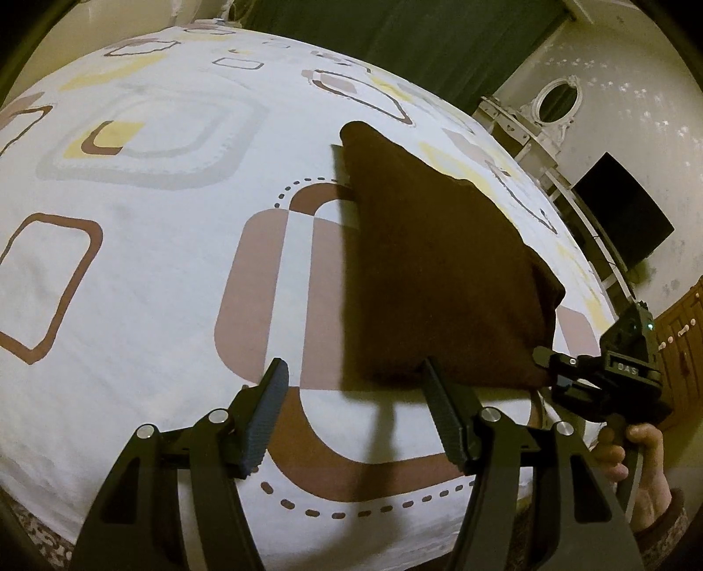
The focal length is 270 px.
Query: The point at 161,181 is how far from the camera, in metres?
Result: Somewhere near 0.147 metres.
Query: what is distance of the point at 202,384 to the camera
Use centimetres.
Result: It's 10.0 centimetres away.
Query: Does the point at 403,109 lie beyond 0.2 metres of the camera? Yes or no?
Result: yes
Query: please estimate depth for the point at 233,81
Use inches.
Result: Somewhere near 11.5 inches.
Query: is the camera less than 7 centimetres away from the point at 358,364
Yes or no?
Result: no
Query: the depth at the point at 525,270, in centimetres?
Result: It's 21.4 centimetres away.
